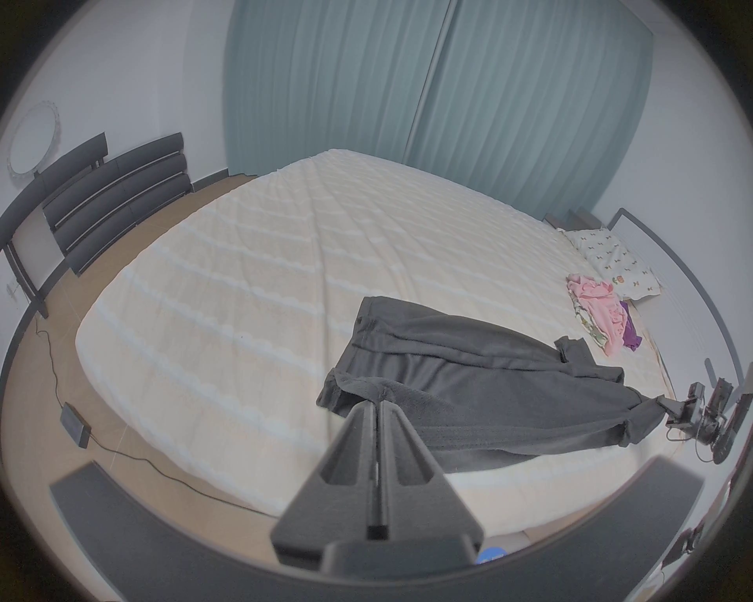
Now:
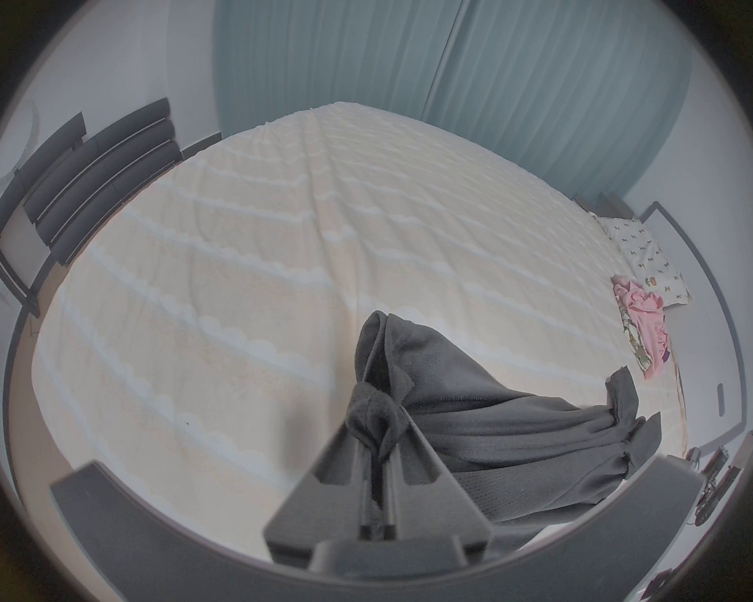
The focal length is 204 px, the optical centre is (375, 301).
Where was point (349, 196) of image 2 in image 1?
[340, 227]
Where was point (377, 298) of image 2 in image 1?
[356, 281]
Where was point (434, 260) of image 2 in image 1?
[393, 262]
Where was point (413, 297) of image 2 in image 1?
[378, 281]
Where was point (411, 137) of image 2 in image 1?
[389, 180]
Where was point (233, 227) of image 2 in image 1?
[268, 243]
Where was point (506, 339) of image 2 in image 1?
[442, 306]
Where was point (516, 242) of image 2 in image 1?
[461, 252]
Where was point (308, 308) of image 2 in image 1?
[317, 284]
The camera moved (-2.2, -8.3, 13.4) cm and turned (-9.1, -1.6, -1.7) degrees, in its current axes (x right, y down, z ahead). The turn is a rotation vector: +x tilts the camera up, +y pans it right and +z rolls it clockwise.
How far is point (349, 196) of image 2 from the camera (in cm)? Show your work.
Same point in image 1: (340, 227)
Lens distortion: small
Without the rotation = (340, 227) rotated by (9.1, 1.6, 1.7) degrees = (346, 187)
Disparity in y = 187 - 196 = -9 px, too small to triangulate
Depth by eye ≈ 27.3 cm
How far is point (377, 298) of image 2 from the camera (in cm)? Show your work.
Same point in image 1: (356, 281)
Lens distortion: small
Without the rotation = (356, 281) rotated by (9.1, 1.6, 1.7) degrees = (362, 247)
Disparity in y = 247 - 298 = -51 px
Pixels from centre = 247 - 301 = -54 px
Depth = (focal length · move down - pixels from centre · move ahead) / disparity = (204 · (-8.3) - (-54) · 13.4) / (-51) = (-1693.2 - (-723.6)) / (-51) = -969.6 / (-51) = 19.0 cm
